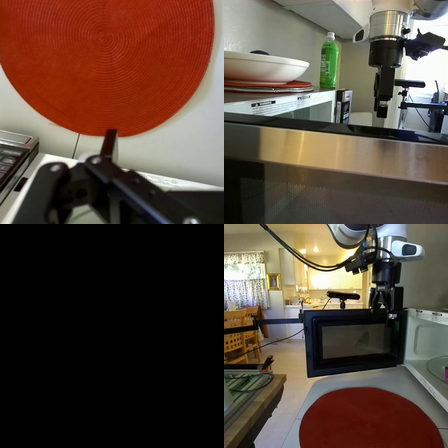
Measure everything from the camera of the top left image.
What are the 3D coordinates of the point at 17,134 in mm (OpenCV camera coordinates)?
(-168, 40, 432)

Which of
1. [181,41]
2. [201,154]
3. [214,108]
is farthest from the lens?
[201,154]

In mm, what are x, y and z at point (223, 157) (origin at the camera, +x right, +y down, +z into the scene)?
(234, 95, 455)

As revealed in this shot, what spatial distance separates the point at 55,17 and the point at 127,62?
0.14 metres

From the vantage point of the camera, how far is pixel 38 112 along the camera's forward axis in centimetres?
44.4

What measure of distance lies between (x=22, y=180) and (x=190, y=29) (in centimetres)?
36.6

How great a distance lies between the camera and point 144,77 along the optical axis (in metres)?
0.41

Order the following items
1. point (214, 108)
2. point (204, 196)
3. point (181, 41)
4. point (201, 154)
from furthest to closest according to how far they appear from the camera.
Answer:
1. point (201, 154)
2. point (214, 108)
3. point (181, 41)
4. point (204, 196)

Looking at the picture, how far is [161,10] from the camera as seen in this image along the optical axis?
0.37m

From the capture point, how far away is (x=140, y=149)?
46.1 cm

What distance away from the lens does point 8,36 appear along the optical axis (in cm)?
40.2

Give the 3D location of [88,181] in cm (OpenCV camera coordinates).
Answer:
(-1.1, 3.3, 11.2)

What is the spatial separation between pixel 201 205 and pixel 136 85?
0.34m

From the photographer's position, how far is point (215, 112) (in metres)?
0.42

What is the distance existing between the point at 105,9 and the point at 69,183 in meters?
0.34

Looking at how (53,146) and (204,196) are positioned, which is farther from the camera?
(53,146)

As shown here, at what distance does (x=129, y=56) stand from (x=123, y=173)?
1.077 feet

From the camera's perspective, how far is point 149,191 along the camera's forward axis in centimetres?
8.5

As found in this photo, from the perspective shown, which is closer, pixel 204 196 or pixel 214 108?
pixel 204 196

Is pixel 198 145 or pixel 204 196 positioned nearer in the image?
pixel 204 196

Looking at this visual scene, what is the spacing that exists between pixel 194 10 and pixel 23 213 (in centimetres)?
38.9

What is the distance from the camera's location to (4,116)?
0.45 metres

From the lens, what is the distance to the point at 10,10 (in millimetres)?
386
